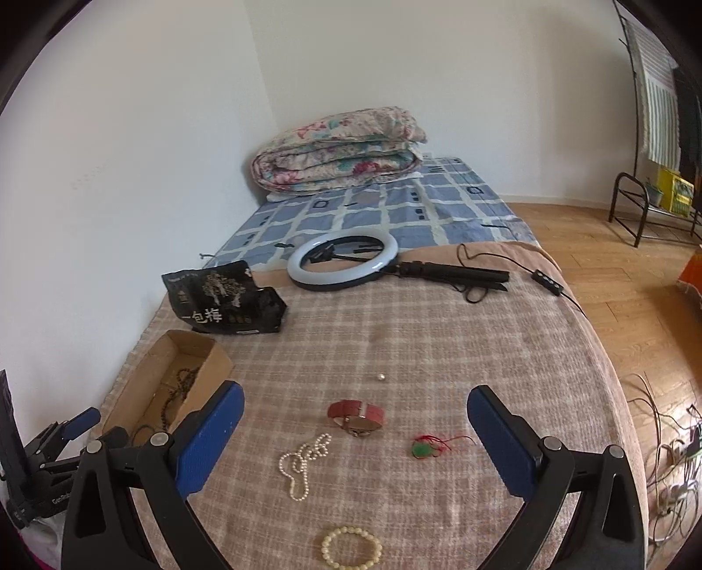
camera to the surface at (248, 102) distance pls
A: 187.5 centimetres B: 653.1 centimetres C: 100.4 centimetres D: 349.9 centimetres
C
How far does the camera sit from the surface at (559, 287)?
A: 118.9 centimetres B: 82.2 centimetres C: 56.8 centimetres D: 39.2 centimetres
D
Which has the larger distance to the camera, the surface at (246, 147) or the surface at (216, 431)?
A: the surface at (216, 431) B: the surface at (246, 147)
B
I'm trying to tell which is farther from the camera, the surface at (209, 302) or the surface at (232, 481).
A: the surface at (209, 302) B: the surface at (232, 481)
A
Say the depth of the surface at (357, 199).
A: 34.4 centimetres B: 156.4 centimetres C: 57.0 centimetres D: 94.4 centimetres
D
